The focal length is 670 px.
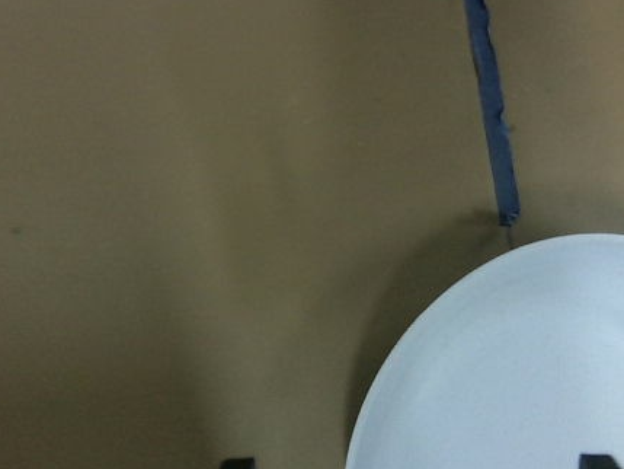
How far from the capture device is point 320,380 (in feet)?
0.88

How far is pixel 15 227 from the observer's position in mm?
242

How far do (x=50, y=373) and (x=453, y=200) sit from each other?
0.542 ft

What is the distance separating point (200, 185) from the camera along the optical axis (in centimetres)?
25.2

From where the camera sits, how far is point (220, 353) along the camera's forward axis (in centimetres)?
25.9

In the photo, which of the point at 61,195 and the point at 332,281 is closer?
the point at 61,195

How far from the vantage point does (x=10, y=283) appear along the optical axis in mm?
243

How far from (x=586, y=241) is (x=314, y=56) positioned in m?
0.13

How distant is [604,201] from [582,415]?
0.10 metres

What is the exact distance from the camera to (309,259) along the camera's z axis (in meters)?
0.26

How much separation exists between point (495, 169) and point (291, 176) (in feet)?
0.28

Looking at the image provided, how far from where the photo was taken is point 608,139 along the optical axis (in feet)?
0.92

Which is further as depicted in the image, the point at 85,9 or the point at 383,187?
the point at 383,187

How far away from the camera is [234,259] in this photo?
257 millimetres

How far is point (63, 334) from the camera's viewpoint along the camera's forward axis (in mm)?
248

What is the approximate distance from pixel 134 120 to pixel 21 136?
3.8 cm

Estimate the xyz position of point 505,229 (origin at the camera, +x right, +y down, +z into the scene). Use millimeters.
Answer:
(81, -2, 277)

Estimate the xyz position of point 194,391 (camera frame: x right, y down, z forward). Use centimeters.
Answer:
(-4.4, 5.9, 25.9)

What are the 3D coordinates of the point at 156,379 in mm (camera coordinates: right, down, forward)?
(-58, 54, 256)

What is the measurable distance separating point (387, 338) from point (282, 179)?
0.252 ft

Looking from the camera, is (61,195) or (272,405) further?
(272,405)
